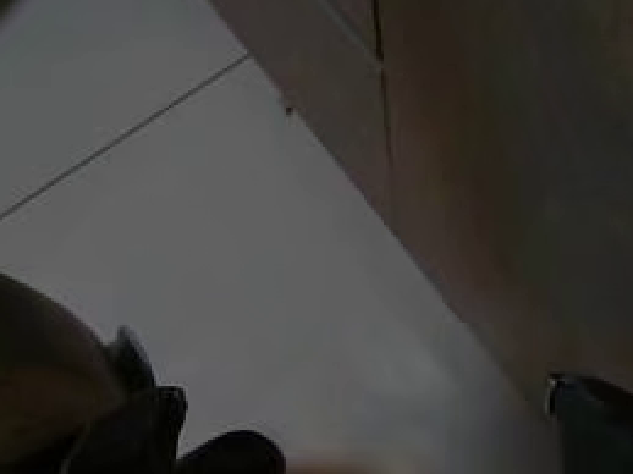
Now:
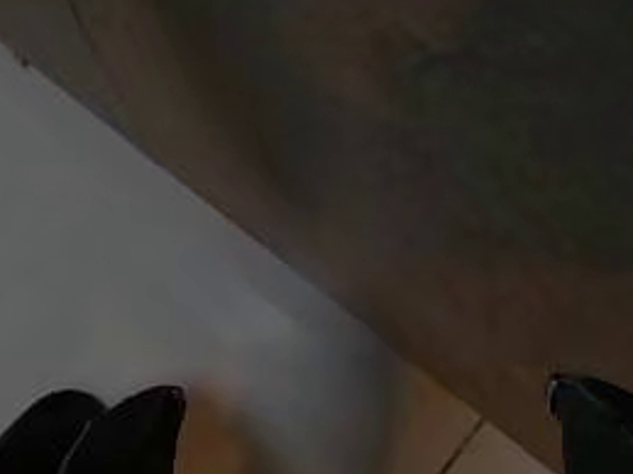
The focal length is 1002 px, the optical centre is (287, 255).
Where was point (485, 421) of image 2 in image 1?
out of view
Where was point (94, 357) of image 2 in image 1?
[284, 410]
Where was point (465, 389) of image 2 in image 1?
out of view
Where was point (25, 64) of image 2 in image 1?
[289, 113]
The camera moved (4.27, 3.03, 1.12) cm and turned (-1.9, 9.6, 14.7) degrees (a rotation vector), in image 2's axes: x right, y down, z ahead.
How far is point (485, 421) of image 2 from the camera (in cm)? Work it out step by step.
In image 1: out of view, so can't triangulate
Depth by eye ≈ 70.2 cm
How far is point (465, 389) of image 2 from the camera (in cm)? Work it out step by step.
In image 1: out of view, so can't triangulate
Depth by eye ≈ 66.2 cm
